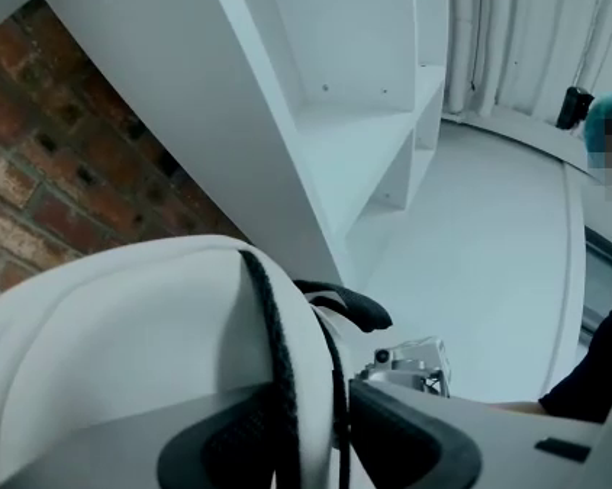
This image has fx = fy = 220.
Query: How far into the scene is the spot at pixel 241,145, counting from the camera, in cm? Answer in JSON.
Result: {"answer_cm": 18.4}
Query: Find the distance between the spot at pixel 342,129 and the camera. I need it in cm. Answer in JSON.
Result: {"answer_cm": 37.7}
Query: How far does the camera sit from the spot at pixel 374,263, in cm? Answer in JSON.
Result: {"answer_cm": 54.3}
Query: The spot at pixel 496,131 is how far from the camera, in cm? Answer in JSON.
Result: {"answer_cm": 104.0}
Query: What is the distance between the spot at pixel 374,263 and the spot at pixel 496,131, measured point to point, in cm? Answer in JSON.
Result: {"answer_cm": 136.3}
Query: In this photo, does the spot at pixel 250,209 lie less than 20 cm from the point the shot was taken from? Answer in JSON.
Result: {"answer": false}
